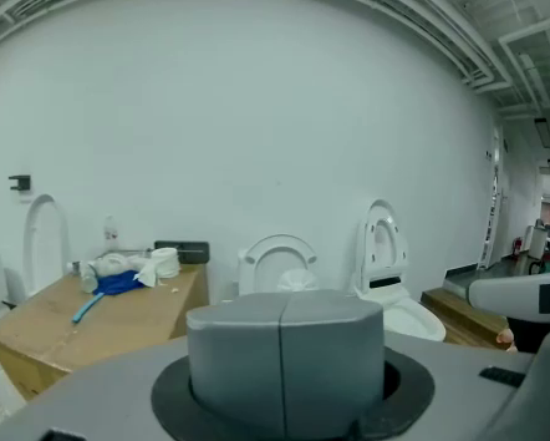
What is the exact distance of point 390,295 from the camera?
983 mm

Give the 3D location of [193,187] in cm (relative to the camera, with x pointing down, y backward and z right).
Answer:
(-17.6, -95.7, -43.2)

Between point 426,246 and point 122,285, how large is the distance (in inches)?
80.60

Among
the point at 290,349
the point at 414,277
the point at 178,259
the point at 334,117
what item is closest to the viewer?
the point at 290,349

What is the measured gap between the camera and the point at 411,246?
1.311 meters

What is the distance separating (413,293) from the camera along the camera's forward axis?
1390 millimetres

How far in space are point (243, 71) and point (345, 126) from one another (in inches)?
27.52

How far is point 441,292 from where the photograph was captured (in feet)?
4.574

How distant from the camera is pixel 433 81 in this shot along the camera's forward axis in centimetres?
118.3

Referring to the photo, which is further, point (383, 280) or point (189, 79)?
point (383, 280)

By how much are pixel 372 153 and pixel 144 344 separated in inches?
57.28

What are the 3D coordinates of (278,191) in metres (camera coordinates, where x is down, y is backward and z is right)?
(-0.166, -1.053, 0.016)

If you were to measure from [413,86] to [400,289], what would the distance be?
5.370 ft

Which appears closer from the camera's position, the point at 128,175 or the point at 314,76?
the point at 128,175

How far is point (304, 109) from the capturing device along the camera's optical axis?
3.341ft

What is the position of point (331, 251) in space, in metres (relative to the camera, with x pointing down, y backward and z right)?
(0.198, -1.165, 0.365)

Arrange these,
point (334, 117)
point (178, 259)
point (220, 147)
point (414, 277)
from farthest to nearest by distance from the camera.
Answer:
point (414, 277), point (334, 117), point (220, 147), point (178, 259)

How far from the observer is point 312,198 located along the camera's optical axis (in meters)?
1.098

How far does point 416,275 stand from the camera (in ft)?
4.479

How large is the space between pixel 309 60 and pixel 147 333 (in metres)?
1.521

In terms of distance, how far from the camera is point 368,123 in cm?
111.0

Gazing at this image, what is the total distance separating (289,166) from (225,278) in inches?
29.25

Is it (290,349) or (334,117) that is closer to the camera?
(290,349)
